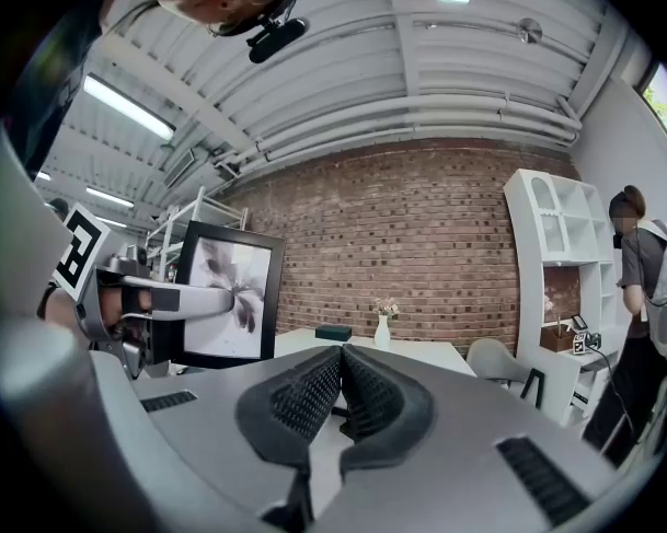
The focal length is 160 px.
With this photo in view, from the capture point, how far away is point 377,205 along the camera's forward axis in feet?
4.553

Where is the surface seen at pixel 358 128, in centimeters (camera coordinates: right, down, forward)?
(22.5, -129.7, 127.1)

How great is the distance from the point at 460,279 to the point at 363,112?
1633 mm

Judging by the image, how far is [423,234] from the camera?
3.965 ft

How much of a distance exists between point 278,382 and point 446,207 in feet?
5.080

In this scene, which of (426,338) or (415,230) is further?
(415,230)

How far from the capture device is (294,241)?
1.663 m

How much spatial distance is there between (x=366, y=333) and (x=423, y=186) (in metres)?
1.347

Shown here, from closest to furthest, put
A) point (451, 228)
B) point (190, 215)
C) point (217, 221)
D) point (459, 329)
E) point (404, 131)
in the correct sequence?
point (459, 329)
point (451, 228)
point (404, 131)
point (190, 215)
point (217, 221)

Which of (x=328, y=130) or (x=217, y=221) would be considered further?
(x=217, y=221)

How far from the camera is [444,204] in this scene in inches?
45.96

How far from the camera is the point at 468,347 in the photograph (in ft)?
3.148

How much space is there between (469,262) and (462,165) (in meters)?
0.909

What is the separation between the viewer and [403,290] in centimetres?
121.2

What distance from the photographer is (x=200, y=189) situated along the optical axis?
4.563 feet

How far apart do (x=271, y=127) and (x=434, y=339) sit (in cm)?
282.0

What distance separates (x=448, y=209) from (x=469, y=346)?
109.6 centimetres

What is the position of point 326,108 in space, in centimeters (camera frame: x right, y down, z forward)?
(-9.2, -174.0, 140.9)

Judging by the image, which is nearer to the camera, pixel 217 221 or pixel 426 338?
pixel 426 338

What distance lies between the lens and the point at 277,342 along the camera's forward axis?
109.0 centimetres

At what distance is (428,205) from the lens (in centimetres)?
121.7

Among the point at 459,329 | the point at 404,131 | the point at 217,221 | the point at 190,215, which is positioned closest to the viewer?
the point at 459,329

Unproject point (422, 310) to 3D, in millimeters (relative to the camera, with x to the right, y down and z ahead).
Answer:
(666, 335, 1138)
